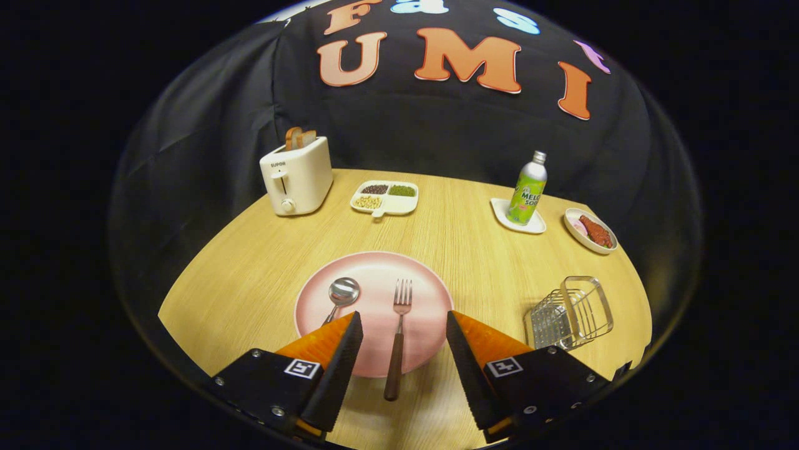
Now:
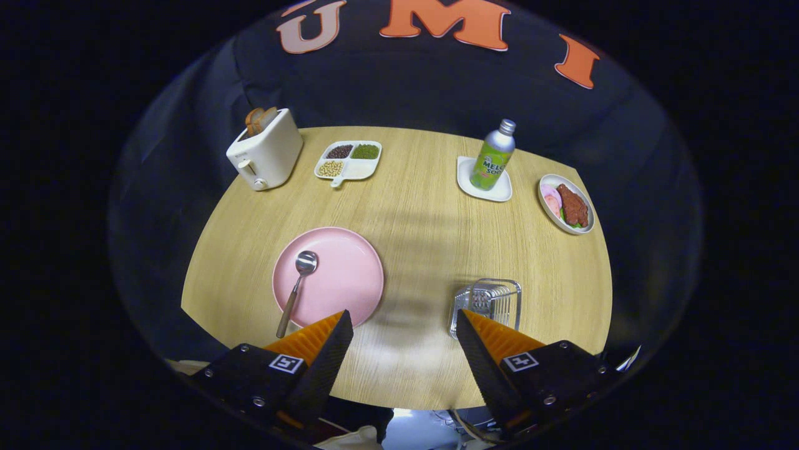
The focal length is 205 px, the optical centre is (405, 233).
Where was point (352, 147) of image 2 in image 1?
[387, 187]
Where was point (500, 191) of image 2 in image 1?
[536, 225]
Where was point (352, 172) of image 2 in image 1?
[393, 207]
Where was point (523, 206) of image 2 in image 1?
[557, 236]
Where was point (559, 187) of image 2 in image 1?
[581, 218]
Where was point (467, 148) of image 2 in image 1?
[495, 192]
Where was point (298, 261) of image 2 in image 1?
[334, 288]
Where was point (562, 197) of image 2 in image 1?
[586, 226]
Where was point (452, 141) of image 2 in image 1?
[481, 187]
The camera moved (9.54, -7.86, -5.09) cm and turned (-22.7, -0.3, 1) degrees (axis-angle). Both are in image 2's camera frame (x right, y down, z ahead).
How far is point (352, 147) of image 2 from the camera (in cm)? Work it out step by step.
Same point in image 1: (387, 187)
Lens distortion: too large to triangulate
Estimated depth ≈ 49.8 cm
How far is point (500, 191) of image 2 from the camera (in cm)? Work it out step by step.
Same point in image 1: (536, 225)
Lens distortion: too large to triangulate
Estimated depth ≈ 44.0 cm
